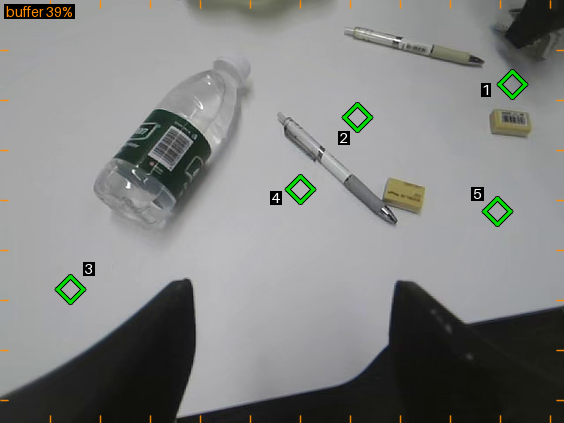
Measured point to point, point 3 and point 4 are 198 mm apart.
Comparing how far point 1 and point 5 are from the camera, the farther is point 1.
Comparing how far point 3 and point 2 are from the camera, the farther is point 2.
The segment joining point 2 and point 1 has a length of 166 mm.
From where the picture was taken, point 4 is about 379 mm away.
